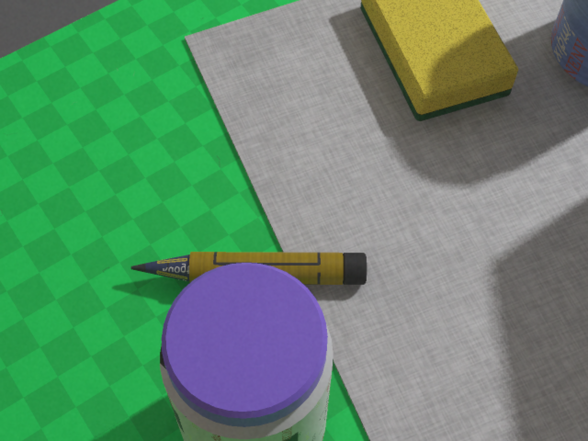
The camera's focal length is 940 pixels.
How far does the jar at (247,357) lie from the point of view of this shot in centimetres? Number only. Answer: 36.0
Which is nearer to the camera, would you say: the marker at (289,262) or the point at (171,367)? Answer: point at (171,367)
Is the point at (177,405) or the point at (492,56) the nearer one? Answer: point at (177,405)
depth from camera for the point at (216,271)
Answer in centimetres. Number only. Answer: 37.8
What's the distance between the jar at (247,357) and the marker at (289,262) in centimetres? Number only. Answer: 12.9
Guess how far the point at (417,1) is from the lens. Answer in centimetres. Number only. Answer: 56.0
